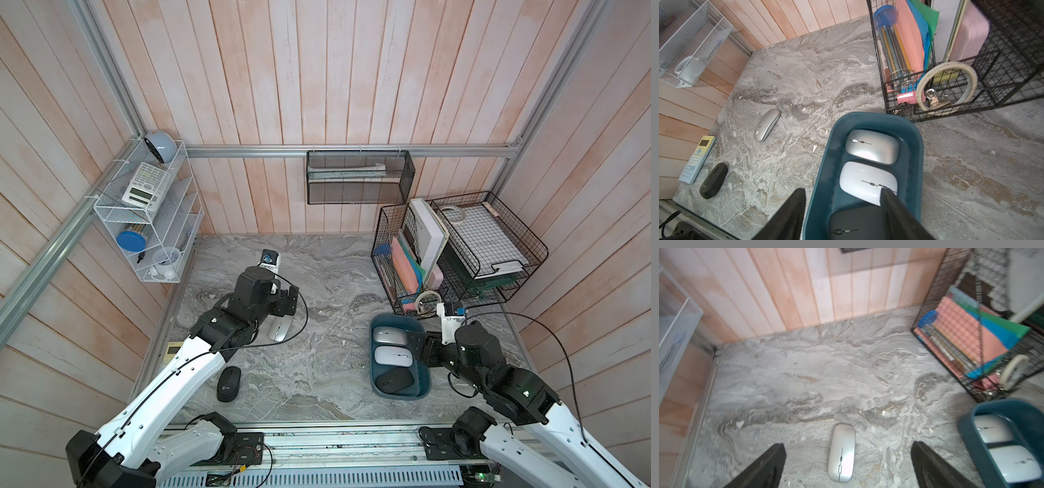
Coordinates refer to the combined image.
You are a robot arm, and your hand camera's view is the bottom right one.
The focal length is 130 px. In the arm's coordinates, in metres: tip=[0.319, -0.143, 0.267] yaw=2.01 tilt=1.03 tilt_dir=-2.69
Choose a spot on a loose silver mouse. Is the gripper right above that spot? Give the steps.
Loose silver mouse: pixel (842, 453)
Spot straight below the gripper: (851, 456)
Offset right in the image ≈ -0.018 m
Offset up in the image ≈ 0.005 m
Image right, in the arm's axes = (cos(yaw), sin(yaw)) = (cos(2.01), sin(2.01)) = (-0.425, 0.905)
Image up, in the arm's axes = (-sin(yaw), cos(yaw)) = (-0.905, -0.425)
Move = offset right * image right + offset up * image up = -0.018 * (-0.425, 0.905) + 0.005 * (-0.905, -0.425) = (0.003, -0.018) m
New position = tip + move = (0.319, -0.143) + (0.003, -0.018) = (0.322, -0.161) m
Distance to move = sqrt(0.003^2 + (-0.018)^2) = 0.018 m
Lined up (within 0.02 m)? 0.018 < 0.02, so yes
